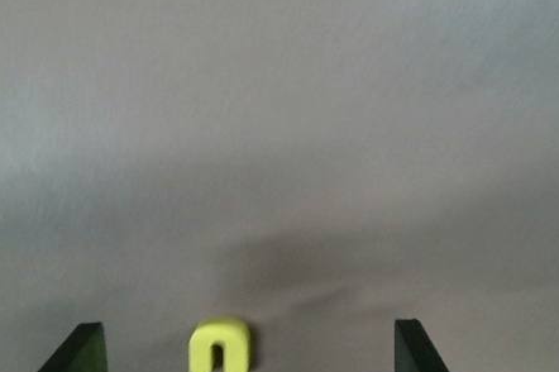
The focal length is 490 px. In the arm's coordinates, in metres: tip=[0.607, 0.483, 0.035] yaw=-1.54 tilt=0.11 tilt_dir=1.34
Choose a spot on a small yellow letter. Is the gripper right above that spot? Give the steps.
Small yellow letter: at (228, 332)
Where the gripper would land: (265, 289)
Offset right in the picture ≈ -0.014 m
Offset up in the picture ≈ -0.016 m
Picture right, in the arm's axes = (cos(yaw), sin(yaw)) = (cos(-1.54), sin(-1.54)) = (0.031, -1.000)
Picture up, in the arm's axes = (-sin(yaw), cos(yaw)) = (1.000, 0.031)
Move = offset right × picture right + offset up × picture up = -0.014 × (0.031, -1.000) + (-0.016) × (1.000, 0.031) = (-0.016, 0.014) m
New position = tip + move = (0.607, 0.483) + (-0.016, 0.014) = (0.591, 0.497) m
Length of the move = √((-0.016)² + 0.014²) = 0.021 m
Lined up (within 0.02 m)? 0.021 ≥ 0.02, so no
